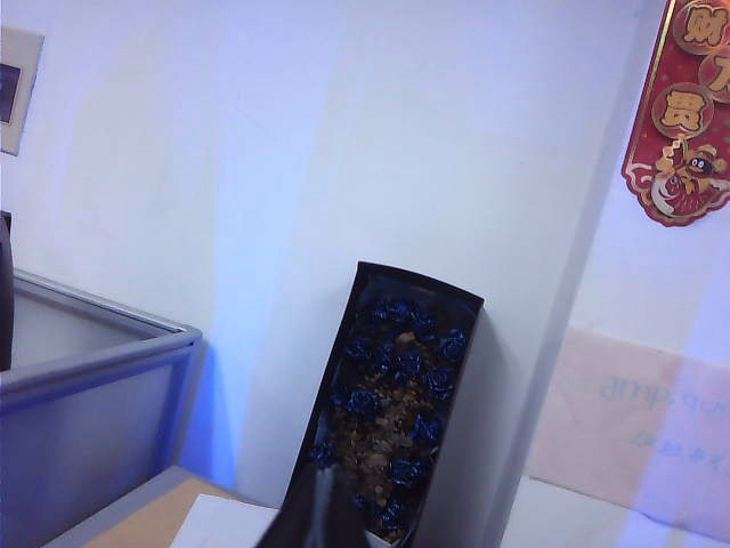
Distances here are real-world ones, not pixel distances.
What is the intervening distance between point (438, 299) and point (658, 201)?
0.352 m

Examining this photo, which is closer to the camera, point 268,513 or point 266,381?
point 268,513

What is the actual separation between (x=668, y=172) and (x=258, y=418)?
799mm

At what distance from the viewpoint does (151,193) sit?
1.052m

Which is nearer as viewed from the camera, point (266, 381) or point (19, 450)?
point (19, 450)

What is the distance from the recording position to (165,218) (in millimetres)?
1046

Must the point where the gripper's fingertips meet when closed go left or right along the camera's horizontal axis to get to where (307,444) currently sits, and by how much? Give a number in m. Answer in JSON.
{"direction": "left", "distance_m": 0.095}

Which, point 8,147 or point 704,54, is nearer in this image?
point 704,54

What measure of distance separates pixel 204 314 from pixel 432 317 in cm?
46.3

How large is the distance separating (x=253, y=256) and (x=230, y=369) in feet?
0.742

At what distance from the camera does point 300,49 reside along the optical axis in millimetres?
972

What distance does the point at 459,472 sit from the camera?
3.012 ft

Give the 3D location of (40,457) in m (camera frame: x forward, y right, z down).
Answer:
(0.687, -0.437, 0.244)

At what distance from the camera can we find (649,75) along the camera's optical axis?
0.666 m

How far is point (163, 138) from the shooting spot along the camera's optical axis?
104.2 cm

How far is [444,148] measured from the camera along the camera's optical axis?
0.913 m

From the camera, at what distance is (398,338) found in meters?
0.872

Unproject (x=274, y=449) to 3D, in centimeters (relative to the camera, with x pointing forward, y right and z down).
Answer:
(99.6, -18.6, 33.9)

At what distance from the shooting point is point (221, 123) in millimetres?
1012

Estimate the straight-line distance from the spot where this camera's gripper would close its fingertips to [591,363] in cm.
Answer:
67.0

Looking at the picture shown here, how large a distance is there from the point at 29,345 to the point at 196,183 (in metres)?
0.507

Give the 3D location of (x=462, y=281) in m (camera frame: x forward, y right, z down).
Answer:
(0.911, 0.160, 0.016)

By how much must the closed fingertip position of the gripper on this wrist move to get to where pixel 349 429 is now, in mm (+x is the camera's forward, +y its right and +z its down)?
(747, -27, 219)

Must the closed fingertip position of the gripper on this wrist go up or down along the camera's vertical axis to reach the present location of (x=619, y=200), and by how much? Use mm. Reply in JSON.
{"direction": "up", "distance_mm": 131}

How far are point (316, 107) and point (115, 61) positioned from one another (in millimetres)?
448
